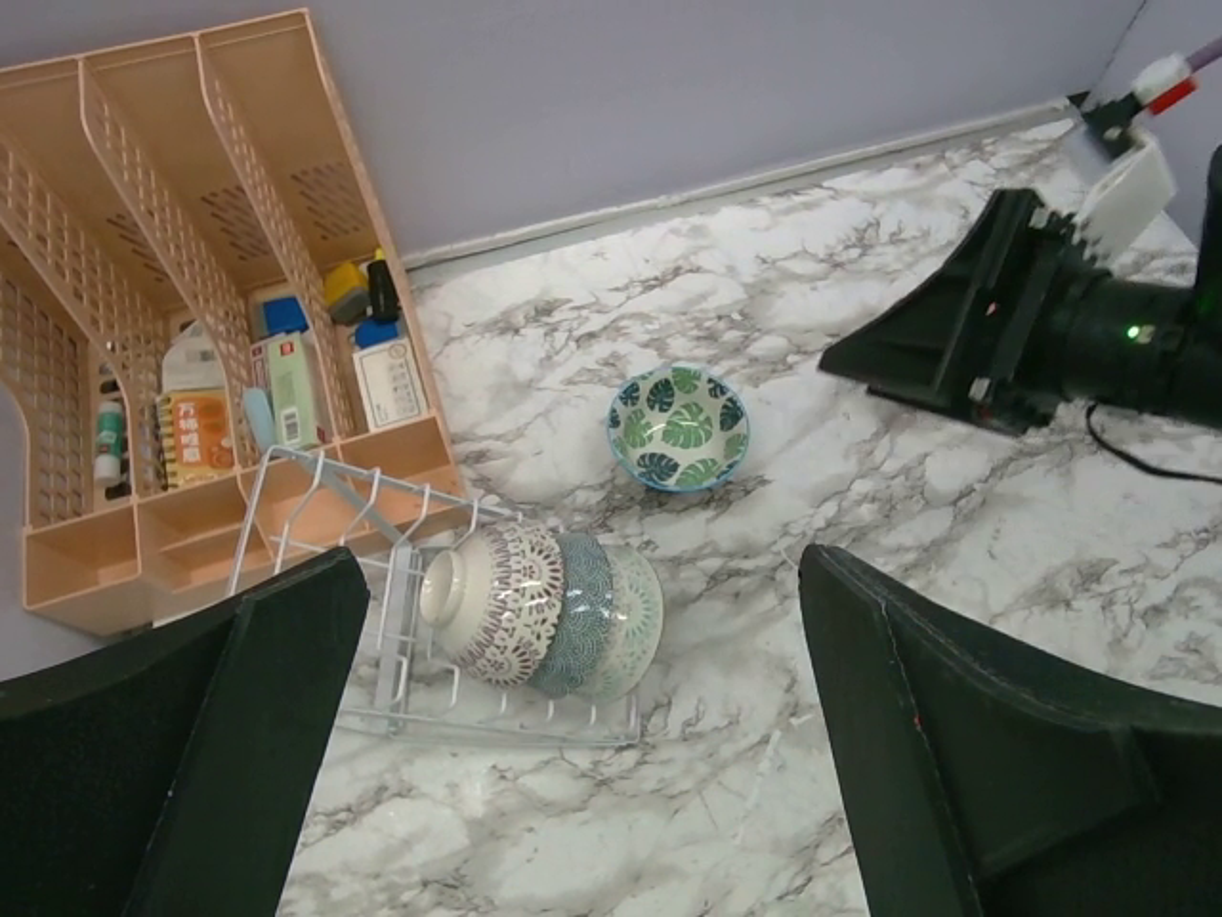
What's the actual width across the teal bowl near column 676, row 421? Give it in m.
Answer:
0.122 meters.
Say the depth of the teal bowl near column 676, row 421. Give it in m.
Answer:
0.693 meters.
